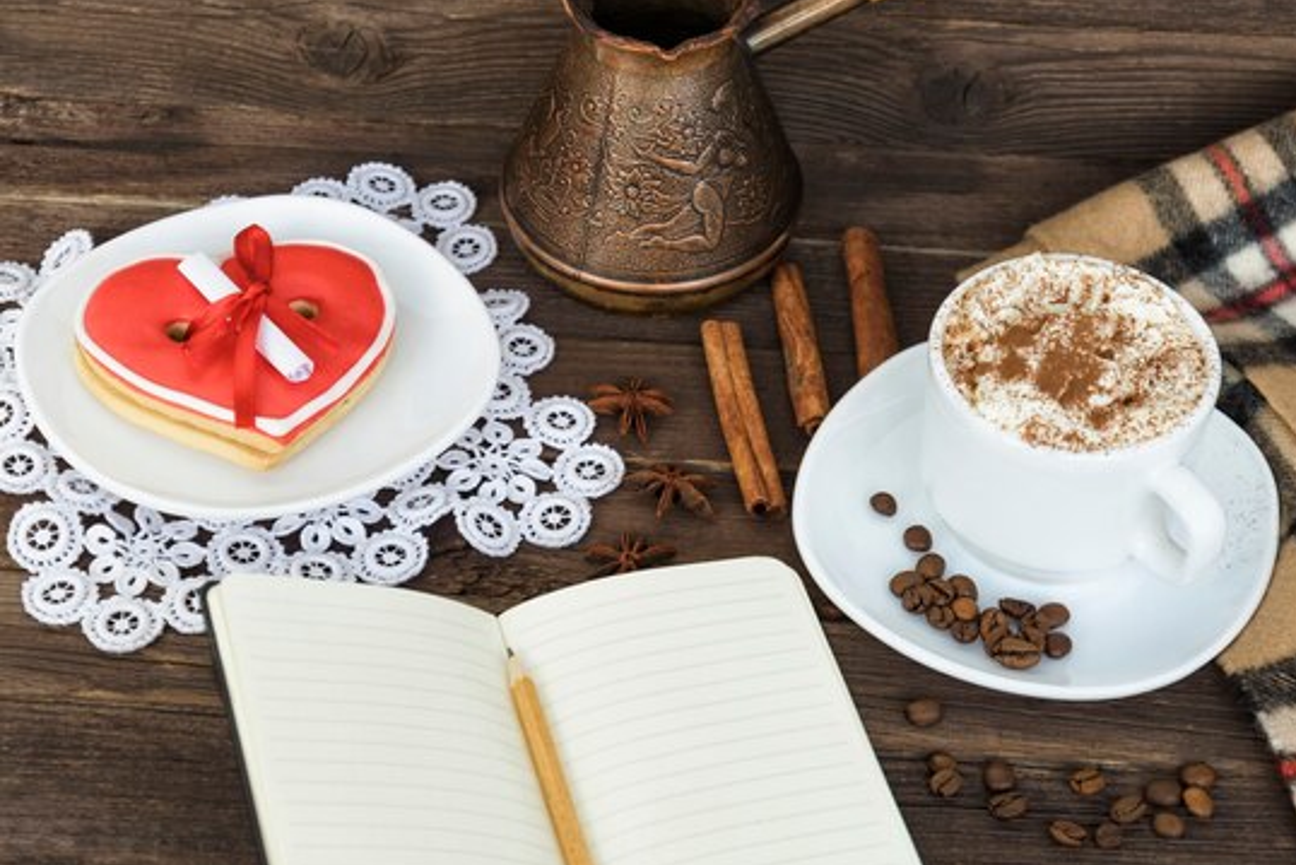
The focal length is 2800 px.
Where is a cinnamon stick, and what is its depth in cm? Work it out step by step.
Location: (743, 418)
Opposite edges: (714, 319), (767, 512)
Size in the image = sqrt((767 - 714)^2 + (512 - 319)^2) = 200 px
Physical size: about 6.5 cm
Distance = focal length * physical size / size in the image = 2800 * 6.5 / 200 = 91.0 cm
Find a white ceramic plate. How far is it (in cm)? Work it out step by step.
Location: (350, 446)
Opposite edges: (27, 393), (495, 345)
Size in the image = sqrt((495 - 27)^2 + (393 - 345)^2) = 470 px
Physical size: about 15.0 cm
Distance = focal length * physical size / size in the image = 2800 * 15.0 / 470 = 89.4 cm
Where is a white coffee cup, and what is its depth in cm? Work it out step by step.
Location: (1068, 483)
Opposite edges: (923, 434), (1224, 528)
Size in the image = sqrt((1224 - 923)^2 + (528 - 434)^2) = 315 px
Physical size: about 9.5 cm
Distance = focal length * physical size / size in the image = 2800 * 9.5 / 315 = 84.4 cm
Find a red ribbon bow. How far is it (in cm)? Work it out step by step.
Location: (246, 321)
Opposite edges: (237, 427), (258, 227)
Size in the image = sqrt((258 - 237)^2 + (427 - 227)^2) = 201 px
Physical size: about 6.3 cm
Distance = focal length * physical size / size in the image = 2800 * 6.3 / 201 = 87.8 cm
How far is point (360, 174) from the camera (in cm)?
99.5
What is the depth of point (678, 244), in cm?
92.9
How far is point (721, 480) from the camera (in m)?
0.91
